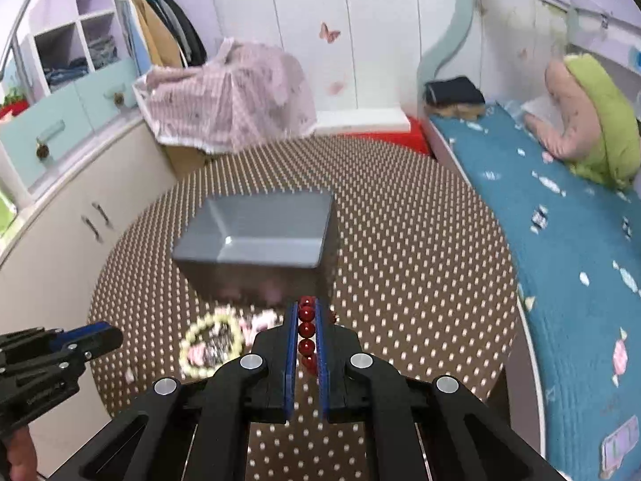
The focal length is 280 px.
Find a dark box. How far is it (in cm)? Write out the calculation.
Position in the image: (247, 249)
Endpoints: (253, 194), (257, 305)
Size in pixels = √((257 - 253)² + (305 - 194)²) = 111 px
Physical size ≈ 11.6 cm
Depth = focal length · physical size / size in pixels = 280 · 11.6 / 111 = 29.3 cm
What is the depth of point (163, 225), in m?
0.40
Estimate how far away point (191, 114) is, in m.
0.93
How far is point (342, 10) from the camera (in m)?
1.10
